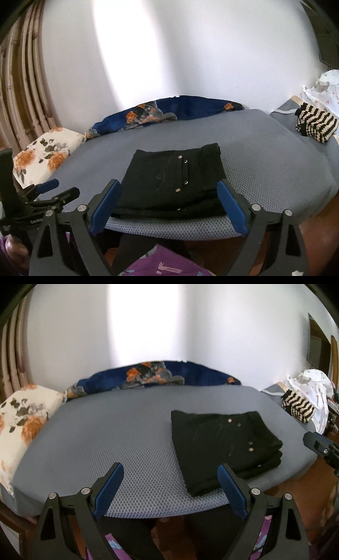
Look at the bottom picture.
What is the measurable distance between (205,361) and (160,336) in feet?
0.970

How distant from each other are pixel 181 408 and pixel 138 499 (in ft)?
1.096

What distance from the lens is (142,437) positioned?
1.113 ft

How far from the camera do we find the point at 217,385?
0.652m

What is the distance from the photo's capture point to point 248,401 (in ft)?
1.714

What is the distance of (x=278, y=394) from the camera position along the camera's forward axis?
688mm

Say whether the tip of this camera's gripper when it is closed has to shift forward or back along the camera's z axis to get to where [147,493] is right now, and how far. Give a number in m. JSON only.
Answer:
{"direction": "forward", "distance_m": 0.079}

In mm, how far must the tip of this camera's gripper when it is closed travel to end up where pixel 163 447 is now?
178

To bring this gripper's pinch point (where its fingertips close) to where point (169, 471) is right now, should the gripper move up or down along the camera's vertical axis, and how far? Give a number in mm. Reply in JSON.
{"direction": "down", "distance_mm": 52}

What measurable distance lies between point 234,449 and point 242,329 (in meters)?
0.774

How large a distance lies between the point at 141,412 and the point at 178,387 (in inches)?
10.61

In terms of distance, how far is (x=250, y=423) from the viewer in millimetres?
303

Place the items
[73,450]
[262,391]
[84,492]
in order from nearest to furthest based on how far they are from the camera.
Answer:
[84,492]
[73,450]
[262,391]

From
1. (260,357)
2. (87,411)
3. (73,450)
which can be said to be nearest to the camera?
(73,450)

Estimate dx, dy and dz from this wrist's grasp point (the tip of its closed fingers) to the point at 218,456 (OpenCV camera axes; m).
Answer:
(0.094, 0.021, 0.107)

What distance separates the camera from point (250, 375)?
72.9 centimetres

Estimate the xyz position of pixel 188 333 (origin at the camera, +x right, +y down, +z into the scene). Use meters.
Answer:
(0.099, -0.505, 0.564)

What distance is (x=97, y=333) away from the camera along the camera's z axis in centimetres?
48.5

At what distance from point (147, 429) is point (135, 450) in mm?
83

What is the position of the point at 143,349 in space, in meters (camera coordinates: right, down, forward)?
(-0.142, -0.420, 0.593)

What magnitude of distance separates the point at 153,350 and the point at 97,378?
13.04 inches

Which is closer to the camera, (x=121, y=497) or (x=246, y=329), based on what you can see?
(x=121, y=497)

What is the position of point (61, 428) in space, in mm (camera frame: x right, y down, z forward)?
(-413, 3, 368)

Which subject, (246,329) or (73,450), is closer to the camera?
(73,450)

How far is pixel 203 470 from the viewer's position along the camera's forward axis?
21.7 centimetres

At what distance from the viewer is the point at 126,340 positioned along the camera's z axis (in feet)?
1.808

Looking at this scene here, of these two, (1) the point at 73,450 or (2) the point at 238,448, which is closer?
(2) the point at 238,448
